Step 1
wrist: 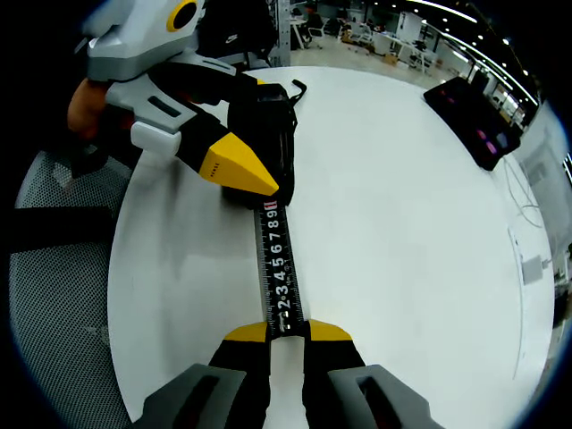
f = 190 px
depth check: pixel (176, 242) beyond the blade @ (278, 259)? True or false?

True

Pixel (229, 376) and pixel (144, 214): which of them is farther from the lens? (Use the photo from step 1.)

Pixel (144, 214)

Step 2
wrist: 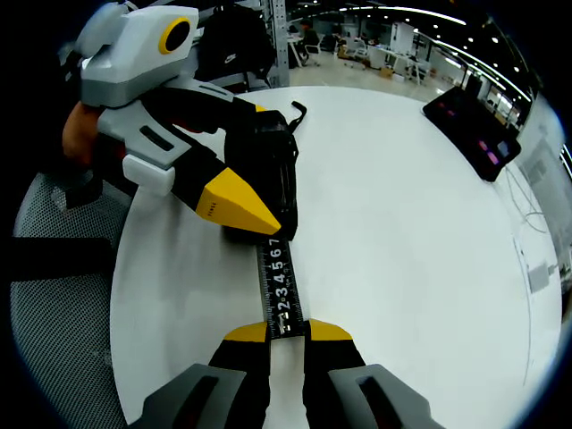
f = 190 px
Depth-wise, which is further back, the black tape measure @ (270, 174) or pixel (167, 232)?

Pixel (167, 232)

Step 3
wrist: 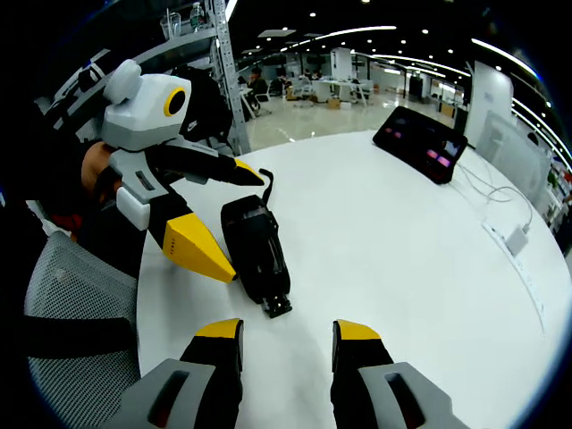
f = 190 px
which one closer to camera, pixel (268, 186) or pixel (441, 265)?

Pixel (441, 265)

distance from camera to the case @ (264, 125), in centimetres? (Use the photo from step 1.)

About 11.5 cm

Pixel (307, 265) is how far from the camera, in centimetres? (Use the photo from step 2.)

About 14.9 cm

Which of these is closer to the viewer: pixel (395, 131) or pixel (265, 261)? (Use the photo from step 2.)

Pixel (265, 261)

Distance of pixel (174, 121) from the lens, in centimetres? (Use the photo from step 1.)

About 8.5 cm

